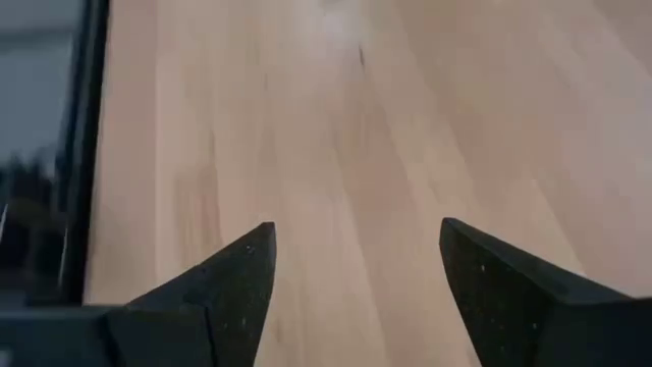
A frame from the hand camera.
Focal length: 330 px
The spot at pixel (557, 180) is at a depth of 0.247 meters.
The distance from the spot at pixel (230, 263) to the spot at pixel (32, 126) is 0.285 meters.
In this photo, of the spot at pixel (230, 263) and the spot at pixel (173, 193), the one closer to the camera is the spot at pixel (230, 263).
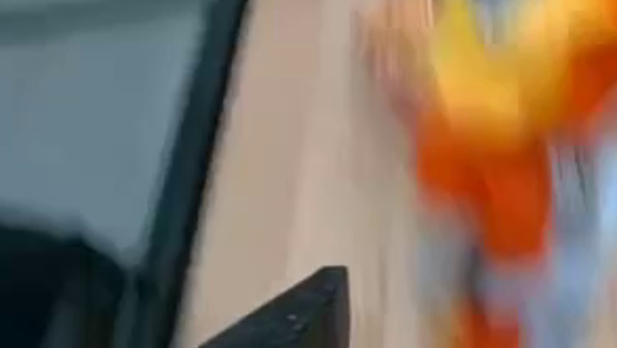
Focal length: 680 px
The spot at pixel (337, 192) is at a depth of 0.319 meters.
The distance from the spot at pixel (430, 332) to the spot at pixel (538, 3) is 0.154 meters.
In this photo, of the spot at pixel (538, 3) and the spot at pixel (217, 249), the one closer to the camera is the spot at pixel (538, 3).
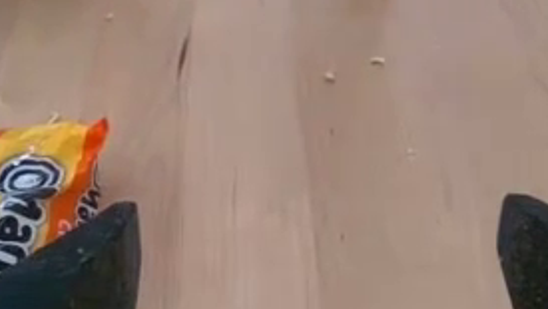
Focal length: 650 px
The spot at pixel (234, 122) is at a depth of 0.260 meters.
The distance from the spot at pixel (8, 288) to the spot at pixel (26, 34) is 0.267 meters.
In this photo, of the spot at pixel (14, 172) and the spot at pixel (8, 288), the one closer to the camera is the spot at pixel (8, 288).
